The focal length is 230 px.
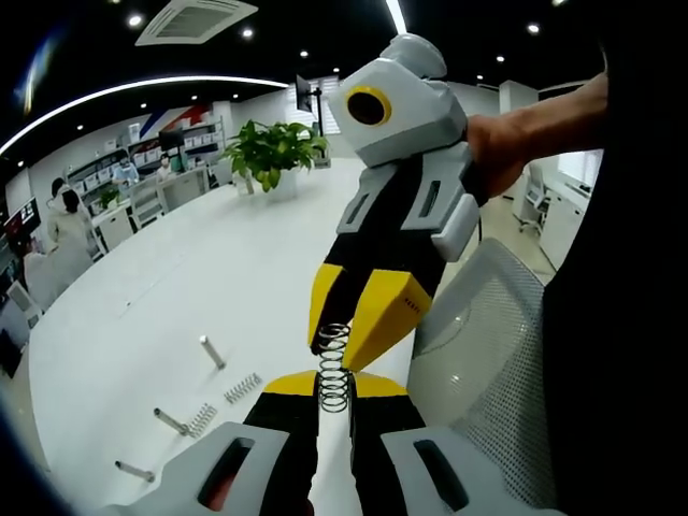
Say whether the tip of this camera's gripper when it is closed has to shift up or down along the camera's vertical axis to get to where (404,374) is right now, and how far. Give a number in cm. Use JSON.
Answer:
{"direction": "down", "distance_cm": 7.4}

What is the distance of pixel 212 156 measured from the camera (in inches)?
200.20

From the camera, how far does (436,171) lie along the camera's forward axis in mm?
106

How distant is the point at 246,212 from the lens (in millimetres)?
770

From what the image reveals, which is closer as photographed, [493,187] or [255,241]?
[493,187]

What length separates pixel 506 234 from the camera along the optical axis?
2.276m

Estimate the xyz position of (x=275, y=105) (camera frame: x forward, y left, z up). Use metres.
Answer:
(5.143, 1.803, 4.665)

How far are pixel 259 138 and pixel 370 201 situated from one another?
72.5cm

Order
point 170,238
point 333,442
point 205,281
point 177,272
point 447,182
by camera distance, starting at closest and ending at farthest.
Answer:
point 447,182, point 333,442, point 205,281, point 177,272, point 170,238

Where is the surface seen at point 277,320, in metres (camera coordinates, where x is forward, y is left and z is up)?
(0.339, 0.094, -0.082)

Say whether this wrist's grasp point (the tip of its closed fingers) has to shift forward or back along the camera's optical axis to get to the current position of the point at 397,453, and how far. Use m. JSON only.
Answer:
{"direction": "back", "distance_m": 0.070}

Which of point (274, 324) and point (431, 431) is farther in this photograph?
point (274, 324)

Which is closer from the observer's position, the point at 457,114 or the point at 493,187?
the point at 457,114

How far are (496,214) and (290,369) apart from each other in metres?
3.691

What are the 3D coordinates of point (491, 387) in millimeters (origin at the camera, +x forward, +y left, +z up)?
(174, -161, -125)

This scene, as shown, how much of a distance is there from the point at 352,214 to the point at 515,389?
0.219 meters

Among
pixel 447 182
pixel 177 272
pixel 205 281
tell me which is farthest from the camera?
pixel 177 272

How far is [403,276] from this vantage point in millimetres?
88

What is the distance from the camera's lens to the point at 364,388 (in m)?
0.086

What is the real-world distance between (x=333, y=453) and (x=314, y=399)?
17.1 cm

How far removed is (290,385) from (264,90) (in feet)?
24.724

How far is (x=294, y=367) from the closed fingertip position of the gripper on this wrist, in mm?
180

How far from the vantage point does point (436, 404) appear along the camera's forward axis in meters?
0.223

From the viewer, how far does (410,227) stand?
3.97 inches

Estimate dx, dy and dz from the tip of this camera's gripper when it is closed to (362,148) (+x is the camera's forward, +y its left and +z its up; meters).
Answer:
(0.024, -0.013, 0.140)

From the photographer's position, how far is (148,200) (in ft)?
6.769

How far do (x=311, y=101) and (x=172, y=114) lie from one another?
5083 millimetres
